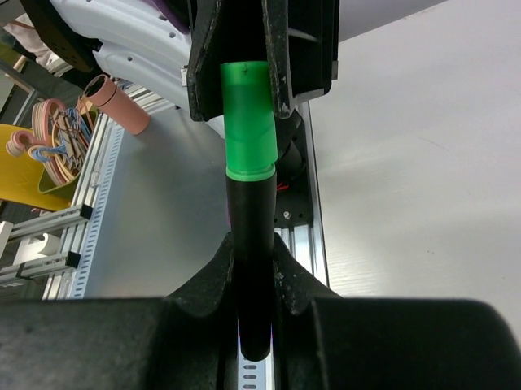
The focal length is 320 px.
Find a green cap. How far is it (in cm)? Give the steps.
Position in the image: (247, 114)
Endpoints: (246, 62), (252, 181)
Apparent span = sqrt((252 - 246)**2 + (181 - 62)**2) = 119 px
True span ~ 3.2 cm
Distance from the camera = focal length * true span / apparent span = 320 * 3.2 / 119 = 8.6 cm
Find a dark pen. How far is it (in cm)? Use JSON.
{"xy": [250, 207], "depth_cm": 9.6}
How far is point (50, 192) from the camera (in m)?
1.204
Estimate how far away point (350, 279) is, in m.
0.399
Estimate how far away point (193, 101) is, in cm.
7.9
